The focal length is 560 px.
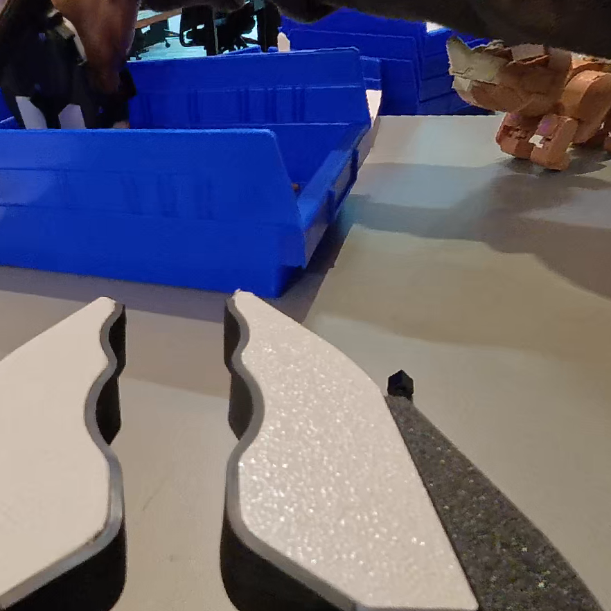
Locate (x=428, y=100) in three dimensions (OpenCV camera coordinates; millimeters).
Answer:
(147, -268, 822)

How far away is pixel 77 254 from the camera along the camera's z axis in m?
0.353

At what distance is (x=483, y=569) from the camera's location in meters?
0.072

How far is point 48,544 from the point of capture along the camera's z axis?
62mm

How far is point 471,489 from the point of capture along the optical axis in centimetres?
8.3

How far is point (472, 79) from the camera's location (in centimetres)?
44.6

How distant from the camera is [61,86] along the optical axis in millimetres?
390

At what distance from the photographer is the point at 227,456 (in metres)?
0.233

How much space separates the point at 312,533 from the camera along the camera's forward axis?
7.2cm

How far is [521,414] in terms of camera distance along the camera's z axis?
263mm
